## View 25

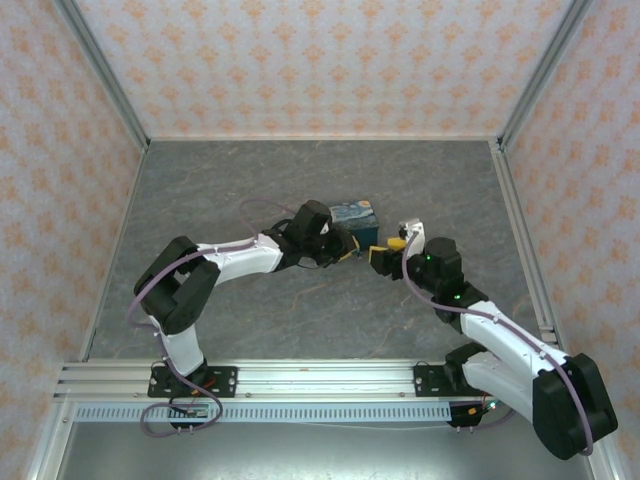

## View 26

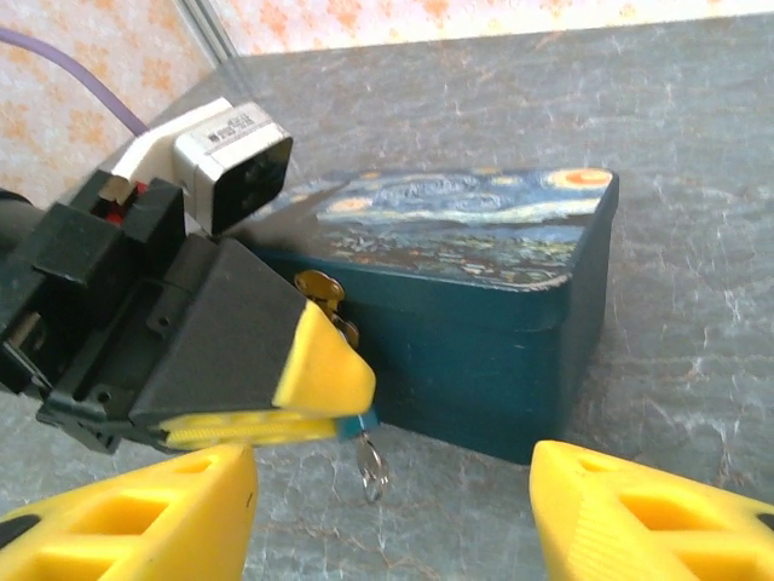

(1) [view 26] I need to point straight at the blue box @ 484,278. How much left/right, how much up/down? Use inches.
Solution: Approximately 1.1 in to the right and 0.4 in up.
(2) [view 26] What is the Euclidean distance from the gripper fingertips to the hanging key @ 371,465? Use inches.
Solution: I'd put it at 6.1 in.
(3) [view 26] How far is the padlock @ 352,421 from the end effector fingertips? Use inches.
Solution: About 2.8 in straight-line.
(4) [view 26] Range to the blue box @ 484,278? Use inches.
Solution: About 5.8 in from the camera.
